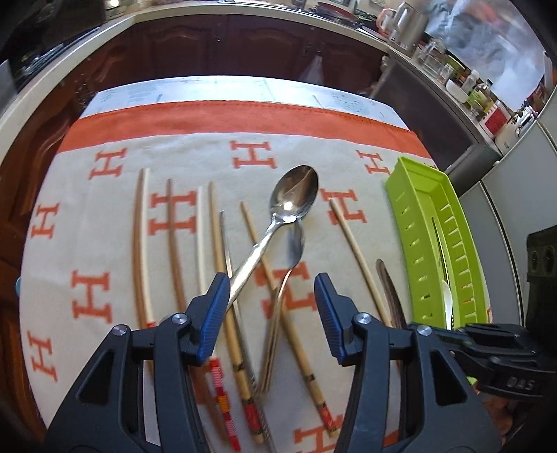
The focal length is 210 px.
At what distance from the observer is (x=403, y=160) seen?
0.231 meters

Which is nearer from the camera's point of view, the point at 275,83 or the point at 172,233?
the point at 172,233

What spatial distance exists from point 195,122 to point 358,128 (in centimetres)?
25.2

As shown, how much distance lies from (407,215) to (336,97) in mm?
286

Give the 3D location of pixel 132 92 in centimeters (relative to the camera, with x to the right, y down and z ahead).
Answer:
(-24.1, -21.8, 26.1)

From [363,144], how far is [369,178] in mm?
73

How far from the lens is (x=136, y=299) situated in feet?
0.447

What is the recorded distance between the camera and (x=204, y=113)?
251 millimetres

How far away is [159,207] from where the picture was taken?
17.8 centimetres

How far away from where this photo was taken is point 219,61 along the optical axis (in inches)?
25.83

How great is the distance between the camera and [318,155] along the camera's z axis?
0.255 metres

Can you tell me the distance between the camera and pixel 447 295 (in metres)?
0.187

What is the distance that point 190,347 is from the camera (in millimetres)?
65

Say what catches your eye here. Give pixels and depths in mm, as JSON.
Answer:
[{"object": "counter", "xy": [243, 46], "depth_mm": 620}]

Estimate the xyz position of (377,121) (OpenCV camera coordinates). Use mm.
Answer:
(200, -187, 345)

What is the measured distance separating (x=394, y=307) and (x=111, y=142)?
1.231 ft

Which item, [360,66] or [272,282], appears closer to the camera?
[272,282]

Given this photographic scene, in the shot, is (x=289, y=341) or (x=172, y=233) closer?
(x=289, y=341)
